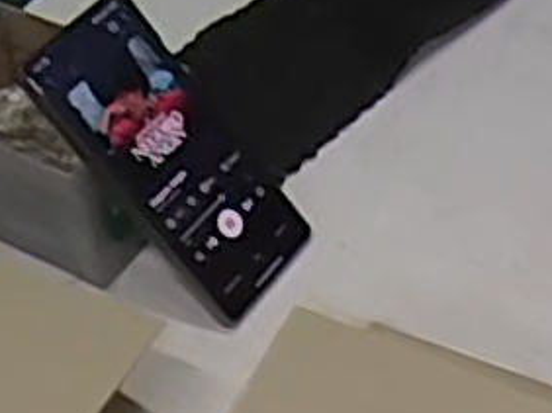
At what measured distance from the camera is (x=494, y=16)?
73.3 centimetres

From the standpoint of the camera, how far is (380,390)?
439 mm

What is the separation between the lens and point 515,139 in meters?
0.654

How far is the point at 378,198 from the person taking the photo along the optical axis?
0.629 metres

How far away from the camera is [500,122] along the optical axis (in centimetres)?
66.5

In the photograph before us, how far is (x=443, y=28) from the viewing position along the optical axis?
738 mm

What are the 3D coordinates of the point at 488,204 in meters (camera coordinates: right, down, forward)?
(0.113, -0.001, 0.625)

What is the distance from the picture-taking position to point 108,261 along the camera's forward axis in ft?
1.981

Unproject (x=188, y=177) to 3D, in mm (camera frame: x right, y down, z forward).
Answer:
(-43, -15, 578)

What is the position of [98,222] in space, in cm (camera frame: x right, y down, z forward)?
(-8.7, 0.8, 57.5)

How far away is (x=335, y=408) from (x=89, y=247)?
20.0cm

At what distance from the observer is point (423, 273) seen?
595mm

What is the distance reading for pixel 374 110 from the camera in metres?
0.684
